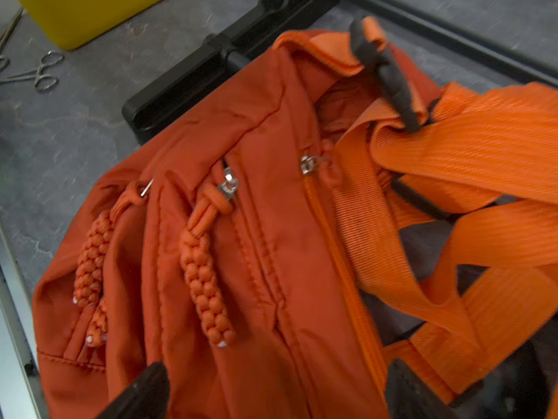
- sideways and up-down end effector shift to the red-orange nylon waist bag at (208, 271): Left: 0.03 meters, up: 0.01 meters.
- camera depth of the red-orange nylon waist bag: 0.13 meters.
